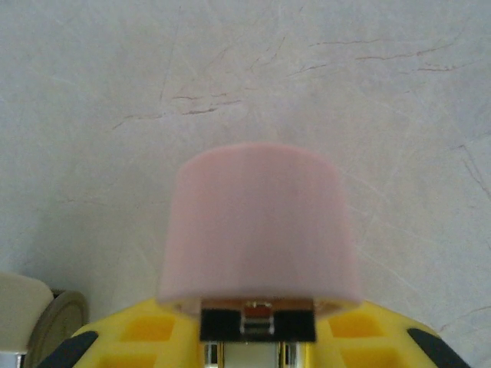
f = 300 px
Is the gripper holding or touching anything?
It seems to be holding or touching a pale pink object with a rounded top edge.
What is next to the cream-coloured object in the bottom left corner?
A round grey-brown object
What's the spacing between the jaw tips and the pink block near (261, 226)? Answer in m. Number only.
0.042
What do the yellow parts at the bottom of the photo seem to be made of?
Plastic
